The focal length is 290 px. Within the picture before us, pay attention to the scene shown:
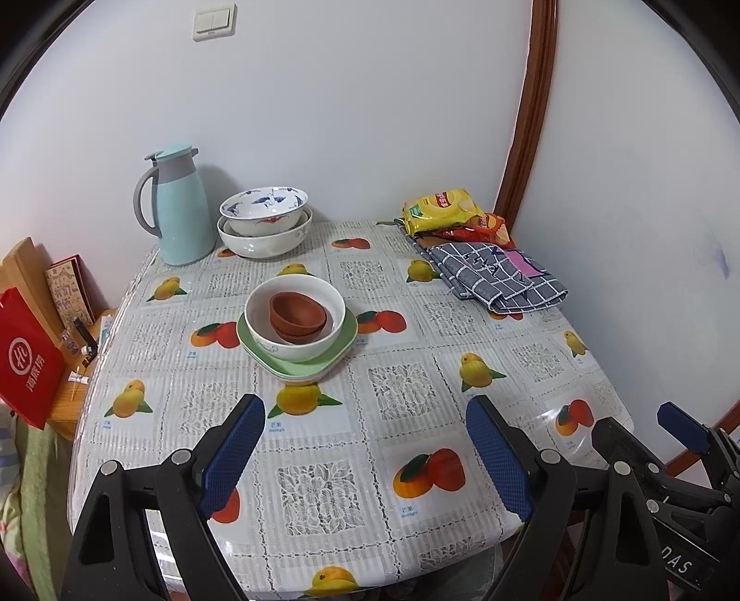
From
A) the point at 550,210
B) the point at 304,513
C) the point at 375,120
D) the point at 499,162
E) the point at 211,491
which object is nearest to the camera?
the point at 211,491

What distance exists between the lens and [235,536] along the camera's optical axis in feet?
0.653

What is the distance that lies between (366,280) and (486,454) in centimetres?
43.8

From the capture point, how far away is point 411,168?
64.3 centimetres

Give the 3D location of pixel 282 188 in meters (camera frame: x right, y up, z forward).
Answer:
(-0.185, 0.297, 0.569)

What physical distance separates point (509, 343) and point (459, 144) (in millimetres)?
542

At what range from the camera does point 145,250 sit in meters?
0.567

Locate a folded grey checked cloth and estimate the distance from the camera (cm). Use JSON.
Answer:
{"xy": [497, 277], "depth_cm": 52.7}

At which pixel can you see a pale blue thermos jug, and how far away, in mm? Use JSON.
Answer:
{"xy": [178, 208], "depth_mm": 425}

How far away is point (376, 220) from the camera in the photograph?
715 millimetres

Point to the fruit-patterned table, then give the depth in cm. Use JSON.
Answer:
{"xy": [416, 379], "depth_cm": 36.9}

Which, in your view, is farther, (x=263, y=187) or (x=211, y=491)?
(x=263, y=187)

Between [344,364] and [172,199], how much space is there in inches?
17.38

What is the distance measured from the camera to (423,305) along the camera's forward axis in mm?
480

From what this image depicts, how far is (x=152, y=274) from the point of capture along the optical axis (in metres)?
0.468

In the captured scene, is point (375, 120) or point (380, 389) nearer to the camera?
point (380, 389)

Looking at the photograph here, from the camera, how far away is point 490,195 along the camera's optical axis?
753 millimetres

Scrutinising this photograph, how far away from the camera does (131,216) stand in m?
0.499

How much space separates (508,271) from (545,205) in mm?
307

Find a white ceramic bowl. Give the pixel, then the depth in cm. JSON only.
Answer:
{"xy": [296, 352], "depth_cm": 30.7}

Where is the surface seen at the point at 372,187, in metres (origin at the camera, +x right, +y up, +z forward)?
(0.017, 0.337, 0.656)
